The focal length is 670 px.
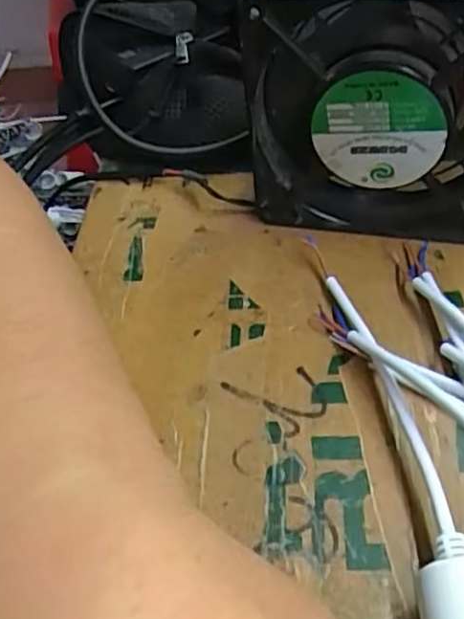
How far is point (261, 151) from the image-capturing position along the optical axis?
325 millimetres

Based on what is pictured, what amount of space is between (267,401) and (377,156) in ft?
0.41

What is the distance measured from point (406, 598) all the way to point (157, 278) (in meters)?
0.18

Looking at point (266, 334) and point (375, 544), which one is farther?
point (266, 334)

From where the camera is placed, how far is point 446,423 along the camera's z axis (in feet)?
0.85

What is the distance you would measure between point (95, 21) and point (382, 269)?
24.4 centimetres

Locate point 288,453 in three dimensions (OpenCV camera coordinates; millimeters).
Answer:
(22, 55, 258)

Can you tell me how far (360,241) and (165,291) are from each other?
0.336ft

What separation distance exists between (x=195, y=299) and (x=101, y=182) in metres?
0.12

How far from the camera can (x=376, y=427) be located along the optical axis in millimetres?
263

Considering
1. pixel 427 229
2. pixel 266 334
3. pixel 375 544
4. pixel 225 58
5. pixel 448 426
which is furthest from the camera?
pixel 225 58

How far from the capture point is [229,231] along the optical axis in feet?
1.17

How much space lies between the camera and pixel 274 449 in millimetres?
260

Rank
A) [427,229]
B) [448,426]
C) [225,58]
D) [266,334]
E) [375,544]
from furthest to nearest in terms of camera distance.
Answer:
[225,58], [427,229], [266,334], [448,426], [375,544]

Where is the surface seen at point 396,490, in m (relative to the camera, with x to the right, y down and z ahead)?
(0.060, 0.065, 0.245)

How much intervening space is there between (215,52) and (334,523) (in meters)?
0.29

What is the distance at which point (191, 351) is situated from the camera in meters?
0.30

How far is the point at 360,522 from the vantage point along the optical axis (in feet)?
0.77

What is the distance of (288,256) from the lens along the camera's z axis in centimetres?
33.7

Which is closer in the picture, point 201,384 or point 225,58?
point 201,384

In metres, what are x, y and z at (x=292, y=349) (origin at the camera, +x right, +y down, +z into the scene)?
(0.026, 0.017, 0.293)

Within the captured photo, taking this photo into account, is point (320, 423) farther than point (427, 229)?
No

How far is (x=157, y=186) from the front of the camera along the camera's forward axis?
38.8cm
